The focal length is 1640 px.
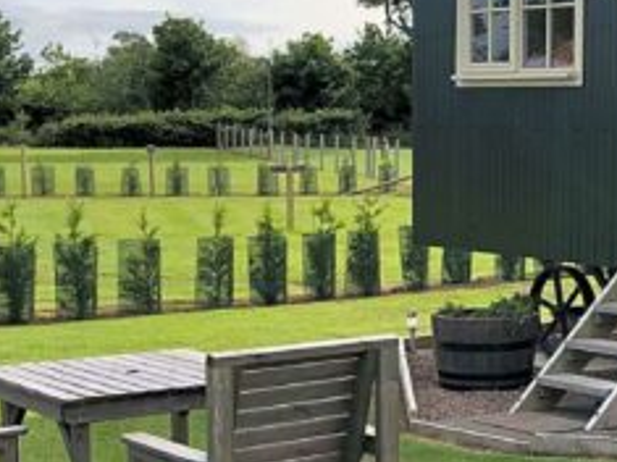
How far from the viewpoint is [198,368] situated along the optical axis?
6.98 metres

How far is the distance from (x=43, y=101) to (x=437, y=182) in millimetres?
57802

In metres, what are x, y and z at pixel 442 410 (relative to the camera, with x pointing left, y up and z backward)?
(-0.88, -1.19, -10.83)

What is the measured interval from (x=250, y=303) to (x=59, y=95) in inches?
2052

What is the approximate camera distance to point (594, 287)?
45.7 ft

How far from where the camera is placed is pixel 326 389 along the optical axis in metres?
5.39

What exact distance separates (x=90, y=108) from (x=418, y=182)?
56.9 m

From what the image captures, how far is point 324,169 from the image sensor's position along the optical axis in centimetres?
4434

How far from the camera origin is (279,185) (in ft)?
124

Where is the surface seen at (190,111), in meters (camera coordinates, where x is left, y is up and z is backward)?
(4.47, 4.62, -65.14)

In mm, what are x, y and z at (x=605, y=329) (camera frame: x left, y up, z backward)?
(-1993, -667, -10954)

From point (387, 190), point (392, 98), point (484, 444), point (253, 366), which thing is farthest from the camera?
point (392, 98)

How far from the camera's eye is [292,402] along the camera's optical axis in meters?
5.34

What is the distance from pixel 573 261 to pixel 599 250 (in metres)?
0.30

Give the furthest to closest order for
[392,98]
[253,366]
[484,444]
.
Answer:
[392,98] → [484,444] → [253,366]

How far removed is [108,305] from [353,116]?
41917 mm

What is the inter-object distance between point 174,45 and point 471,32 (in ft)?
183

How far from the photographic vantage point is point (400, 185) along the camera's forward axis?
125 ft

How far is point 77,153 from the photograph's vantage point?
58058 millimetres

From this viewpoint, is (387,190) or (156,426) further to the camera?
(387,190)

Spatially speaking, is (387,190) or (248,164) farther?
(248,164)

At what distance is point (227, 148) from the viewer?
5846 centimetres

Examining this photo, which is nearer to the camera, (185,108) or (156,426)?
(156,426)
